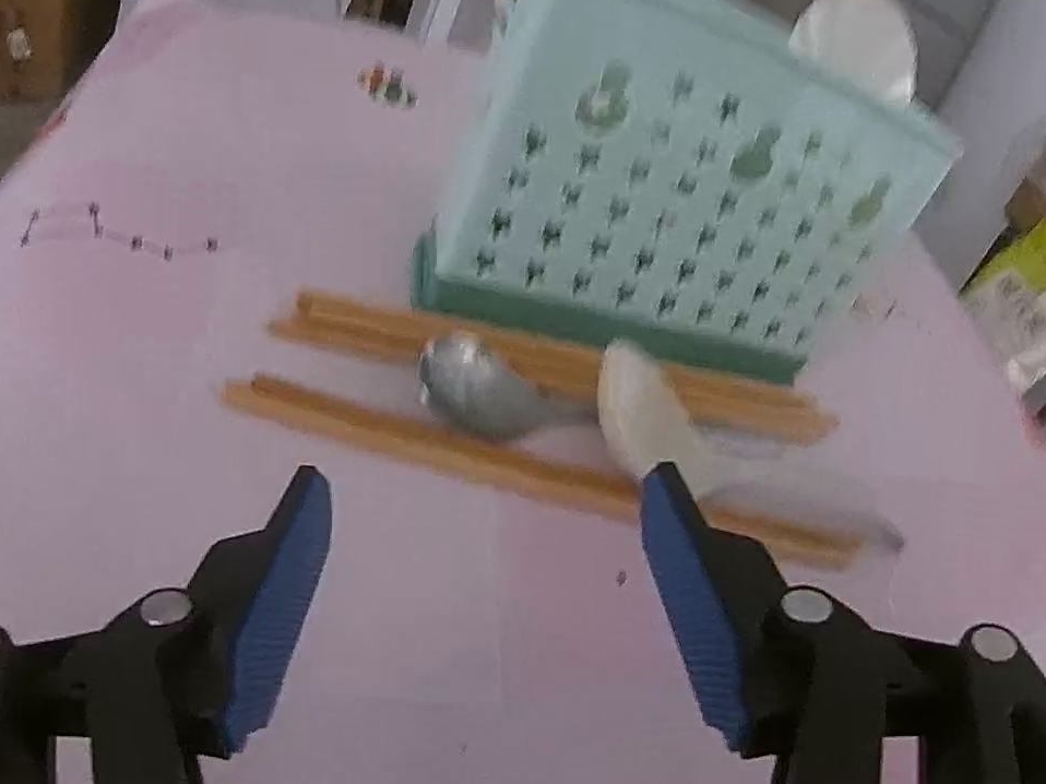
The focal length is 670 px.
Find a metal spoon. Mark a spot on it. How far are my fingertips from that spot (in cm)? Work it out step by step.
Where the fingertips would meet: at (487, 489), depth ≈ 13.1 cm
Metal spoon: at (485, 384), depth ≈ 21.8 cm
Ahead = object depth - fingertip depth = 21.8 - 13.1 = 8.7 cm
Right of the fingertips ≈ -0.1 cm
Down from the fingertips ≈ -1.2 cm
Total distance = sqrt(ahead^2 + right^2 + down^2) = sqrt(8.7^2 + (-0.1)^2 + (-1.2)^2) = 8.8 cm
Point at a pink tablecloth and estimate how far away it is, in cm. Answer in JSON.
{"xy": [103, 297], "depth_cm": 20.5}
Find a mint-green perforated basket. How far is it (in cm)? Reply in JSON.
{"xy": [687, 193], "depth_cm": 22.4}
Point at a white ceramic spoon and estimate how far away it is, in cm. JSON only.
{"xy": [649, 423], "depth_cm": 22.7}
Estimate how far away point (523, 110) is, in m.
0.200
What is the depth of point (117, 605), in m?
0.136
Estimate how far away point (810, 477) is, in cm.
25.8
